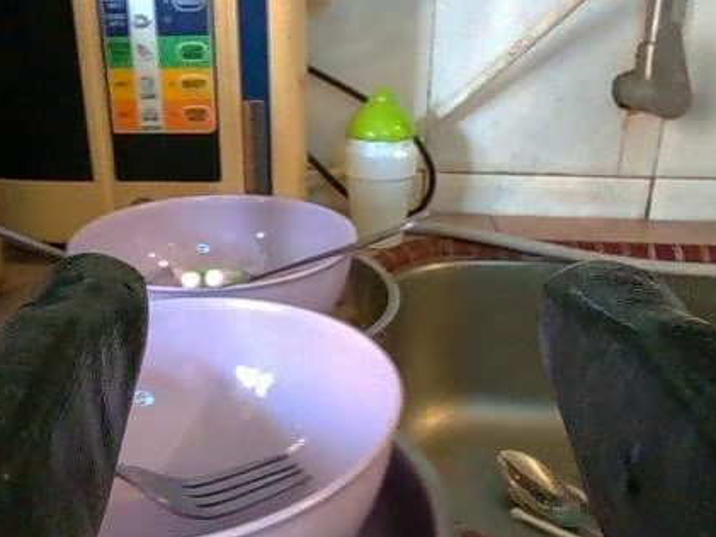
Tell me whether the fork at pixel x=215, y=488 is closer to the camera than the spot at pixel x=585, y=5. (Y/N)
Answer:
Y.
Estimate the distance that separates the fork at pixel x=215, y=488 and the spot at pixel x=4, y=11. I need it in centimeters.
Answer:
33.2 cm.
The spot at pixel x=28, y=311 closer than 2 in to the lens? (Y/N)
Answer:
N.
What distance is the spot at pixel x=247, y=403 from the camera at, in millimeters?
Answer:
258 mm.
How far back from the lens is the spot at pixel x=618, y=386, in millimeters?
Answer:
83 mm.
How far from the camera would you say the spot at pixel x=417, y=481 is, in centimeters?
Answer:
22.6 cm.
